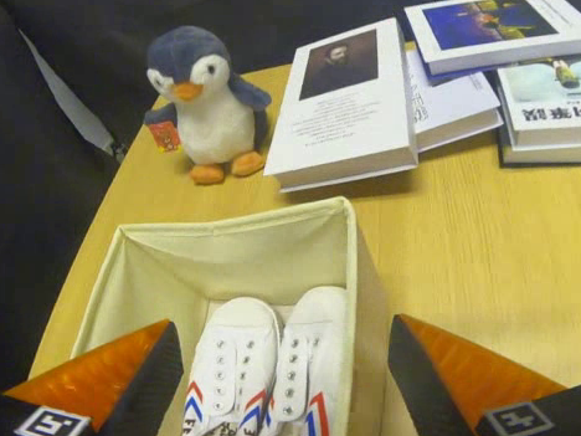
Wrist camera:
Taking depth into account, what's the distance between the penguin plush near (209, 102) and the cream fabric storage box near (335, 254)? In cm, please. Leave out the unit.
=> 29.3
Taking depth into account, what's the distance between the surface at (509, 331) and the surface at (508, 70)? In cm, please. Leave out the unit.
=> 32.8
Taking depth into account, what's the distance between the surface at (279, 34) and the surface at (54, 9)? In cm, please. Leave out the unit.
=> 54.3
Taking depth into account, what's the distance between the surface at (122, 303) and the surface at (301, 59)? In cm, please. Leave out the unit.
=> 46.5
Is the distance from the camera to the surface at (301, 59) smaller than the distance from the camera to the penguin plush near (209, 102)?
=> no
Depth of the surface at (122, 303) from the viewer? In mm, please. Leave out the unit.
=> 306
